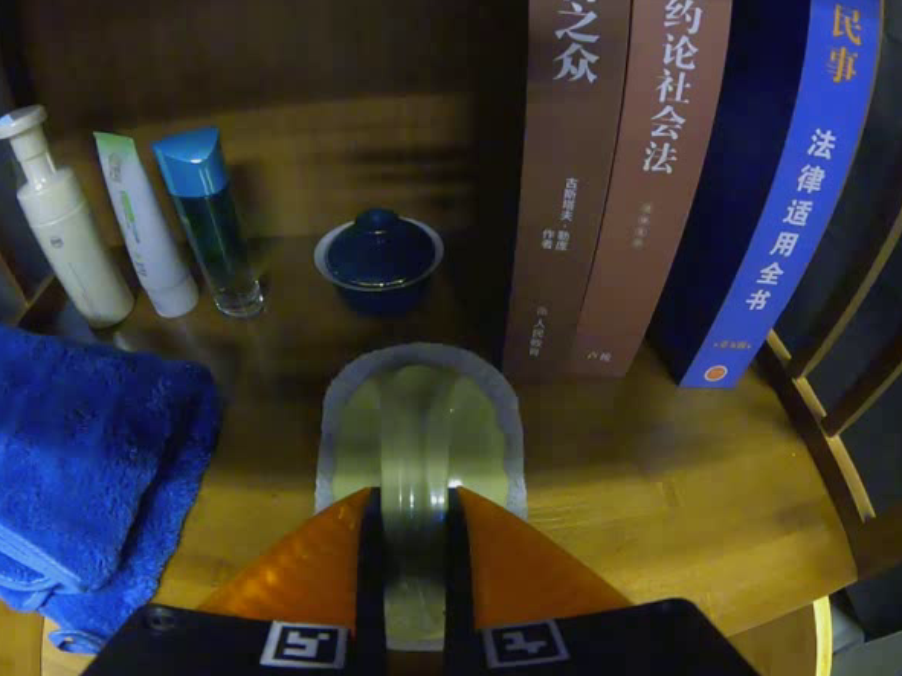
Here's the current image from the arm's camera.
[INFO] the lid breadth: 2.7 inches
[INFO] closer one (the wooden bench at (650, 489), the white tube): The wooden bench
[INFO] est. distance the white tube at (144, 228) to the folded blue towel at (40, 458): 6.7 inches
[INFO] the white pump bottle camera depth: 10.0 inches
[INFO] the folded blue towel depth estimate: 6.3 inches
